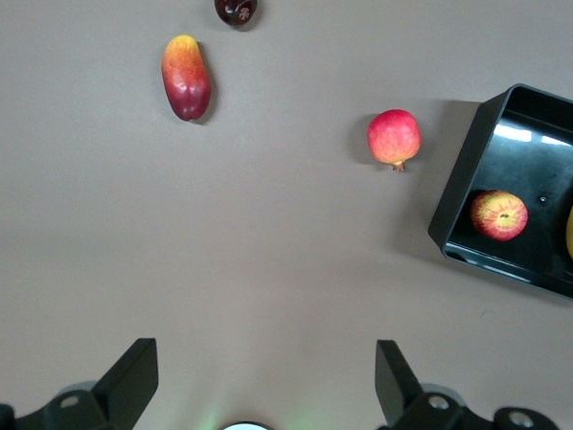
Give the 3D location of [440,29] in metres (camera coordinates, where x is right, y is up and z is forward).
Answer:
(0.229, 0.276, 0.548)

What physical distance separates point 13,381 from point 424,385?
2.527 ft

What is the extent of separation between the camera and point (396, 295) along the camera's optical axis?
0.626m

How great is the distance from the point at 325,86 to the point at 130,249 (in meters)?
0.426

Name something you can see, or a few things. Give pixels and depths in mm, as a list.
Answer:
- apple (499, 215): 525 mm
- box (463, 180): 523 mm

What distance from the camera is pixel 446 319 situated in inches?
24.67

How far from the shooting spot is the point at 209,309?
65.5cm

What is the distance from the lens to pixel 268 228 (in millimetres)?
621

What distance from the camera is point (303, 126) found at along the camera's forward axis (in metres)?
0.587

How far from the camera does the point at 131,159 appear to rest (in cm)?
61.7

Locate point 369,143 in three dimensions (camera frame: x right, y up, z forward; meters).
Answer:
(0.121, 0.105, 0.541)

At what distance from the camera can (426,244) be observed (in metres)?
0.607

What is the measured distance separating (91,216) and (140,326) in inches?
8.39

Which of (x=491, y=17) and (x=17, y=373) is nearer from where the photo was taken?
(x=491, y=17)

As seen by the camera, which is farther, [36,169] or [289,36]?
[36,169]

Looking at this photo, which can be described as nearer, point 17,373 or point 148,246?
point 148,246

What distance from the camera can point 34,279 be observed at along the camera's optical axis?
0.668 metres

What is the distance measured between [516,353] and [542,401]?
10.4 centimetres
